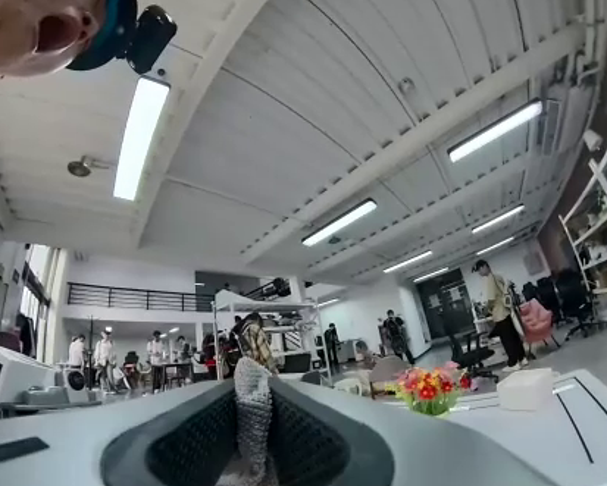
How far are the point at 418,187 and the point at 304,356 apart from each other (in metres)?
3.050

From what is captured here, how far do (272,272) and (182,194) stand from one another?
2.710 metres

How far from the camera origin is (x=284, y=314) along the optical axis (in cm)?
425.8

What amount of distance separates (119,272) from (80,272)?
1.192 metres

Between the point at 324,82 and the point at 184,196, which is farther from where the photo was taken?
the point at 184,196

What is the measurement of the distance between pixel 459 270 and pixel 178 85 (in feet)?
23.345

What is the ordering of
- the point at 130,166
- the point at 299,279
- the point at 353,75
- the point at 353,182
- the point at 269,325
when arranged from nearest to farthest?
the point at 130,166 → the point at 353,75 → the point at 353,182 → the point at 269,325 → the point at 299,279

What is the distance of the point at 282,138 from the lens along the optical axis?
2144mm

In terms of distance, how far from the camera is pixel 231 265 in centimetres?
402.8

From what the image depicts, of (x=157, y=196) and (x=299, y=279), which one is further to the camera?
(x=299, y=279)

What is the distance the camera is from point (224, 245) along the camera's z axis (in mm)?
3775

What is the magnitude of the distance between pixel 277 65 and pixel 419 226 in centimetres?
429.7

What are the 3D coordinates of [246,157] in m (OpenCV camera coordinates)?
(-0.571, -0.907, 2.232)

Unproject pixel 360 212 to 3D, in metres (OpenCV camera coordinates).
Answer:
(0.741, -0.400, 2.925)

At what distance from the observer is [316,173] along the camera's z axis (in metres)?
2.716

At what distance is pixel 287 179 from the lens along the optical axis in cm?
269.4

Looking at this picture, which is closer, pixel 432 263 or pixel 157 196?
pixel 157 196

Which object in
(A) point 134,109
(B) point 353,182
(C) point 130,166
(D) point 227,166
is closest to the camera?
(A) point 134,109

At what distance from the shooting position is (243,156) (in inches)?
86.74

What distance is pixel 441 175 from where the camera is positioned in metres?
3.229

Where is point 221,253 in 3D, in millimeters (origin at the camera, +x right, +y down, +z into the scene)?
(-1546, 178, 3993)

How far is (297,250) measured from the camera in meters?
4.572

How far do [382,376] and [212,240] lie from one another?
316.7 centimetres
